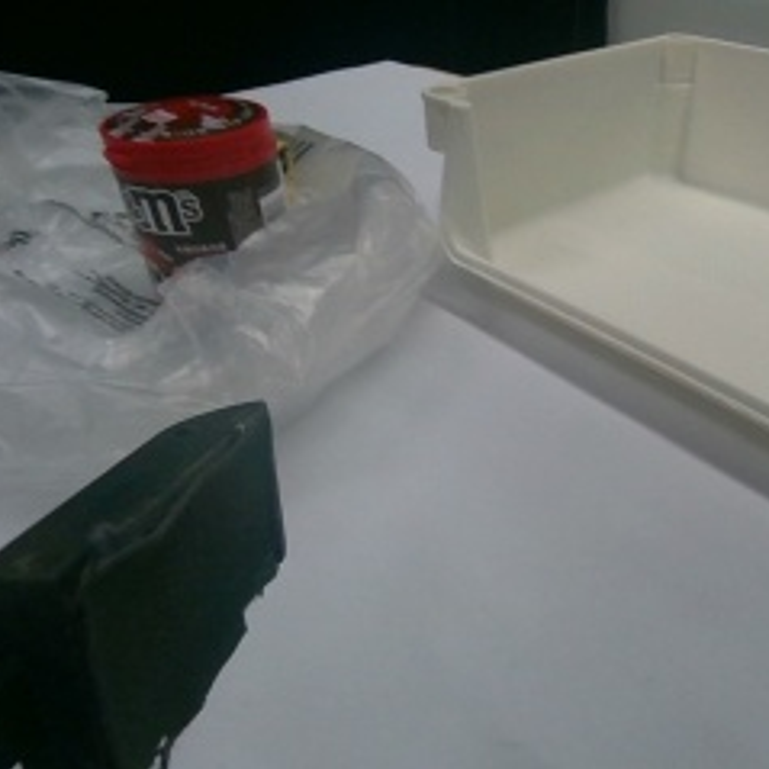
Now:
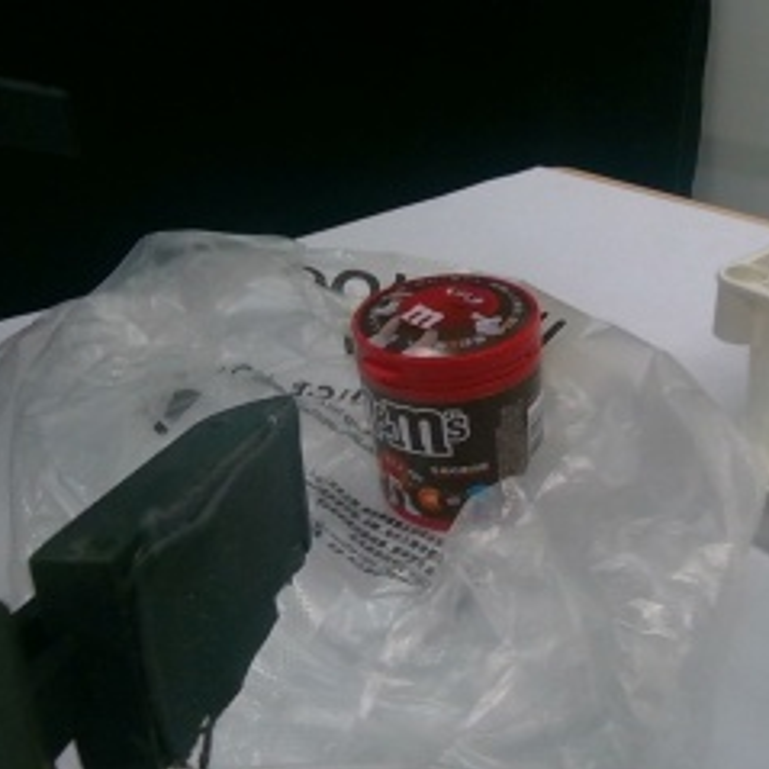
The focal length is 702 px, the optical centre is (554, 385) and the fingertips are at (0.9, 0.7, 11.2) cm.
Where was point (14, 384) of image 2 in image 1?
out of view
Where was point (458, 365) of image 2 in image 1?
[180, 149]
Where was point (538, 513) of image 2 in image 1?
[236, 261]
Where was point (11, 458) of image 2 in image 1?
out of view
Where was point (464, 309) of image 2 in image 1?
[197, 112]
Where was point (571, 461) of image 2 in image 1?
[273, 227]
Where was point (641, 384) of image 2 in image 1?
[351, 177]
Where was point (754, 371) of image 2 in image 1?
[447, 168]
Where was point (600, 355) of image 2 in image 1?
[332, 164]
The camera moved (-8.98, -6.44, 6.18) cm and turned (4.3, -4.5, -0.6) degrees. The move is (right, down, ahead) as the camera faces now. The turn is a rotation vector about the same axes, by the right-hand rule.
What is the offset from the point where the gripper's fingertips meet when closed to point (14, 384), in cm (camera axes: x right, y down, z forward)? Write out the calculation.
Same point in image 1: out of view, so can't triangulate
Depth by eye ≈ 25.8 cm
Right of the camera ≈ -20.1 cm
Down from the camera ≈ 0.0 cm
From the fingertips = (right, down, depth) - fingertips = (-20.1, 0.0, 25.8) - (0.9, 0.7, 11.2) = (-21.0, -0.7, 14.6) cm
Between the fingers? no
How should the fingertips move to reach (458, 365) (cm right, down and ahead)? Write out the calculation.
Same point in image 1: (180, 149)
Lens distortion: small
Without the rotation = (180, 149) rotated by (-4.3, 4.5, 0.6) degrees = (257, 210)
Shift in x = 257 - 458 = -201 px
Pixels from centre = 257 - 554 = -297 px
Depth = (focal length * move right - pixels from centre * move ahead) / shift = (702 * (-8.98) - (-297) * 6.18) / (-201) = (-6303.96 - (-1835.46)) / (-201) = -4468.5 / (-201) = 22.2 cm
Right of the camera = (x - centre x) * depth / focal length = (458 - 554) * 22.2 / 702 = -3.0 cm
Down from the camera = (y - centre y) * depth / focal length = (365 - 385) * 22.2 / 702 = -0.6 cm
From the fingertips = (right, down, depth) - fingertips = (-3.0, -0.6, 22.2) - (0.9, 0.7, 11.2) = (-3.9, -1.3, 11.0) cm
Between the fingers? no
